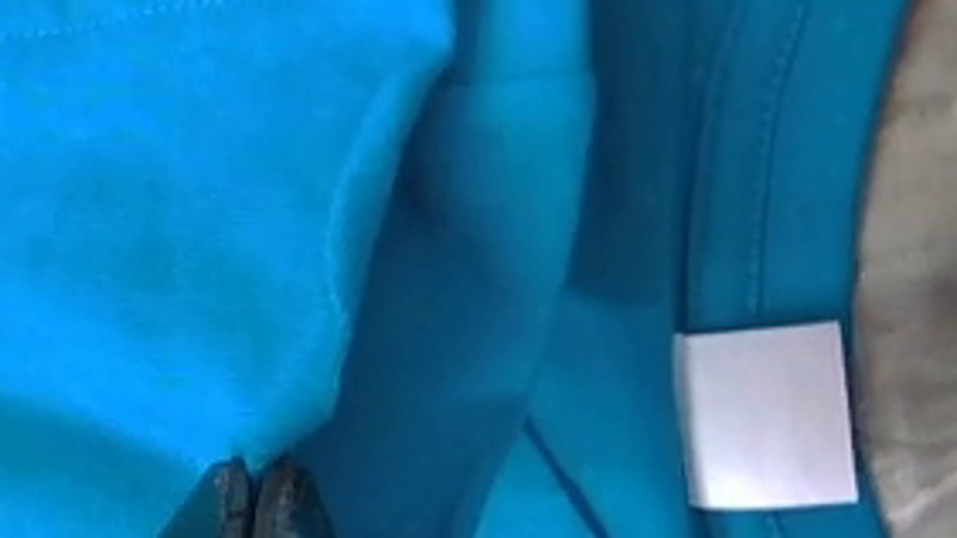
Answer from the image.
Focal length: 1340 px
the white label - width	2 centimeters
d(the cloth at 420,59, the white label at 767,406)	7 centimeters
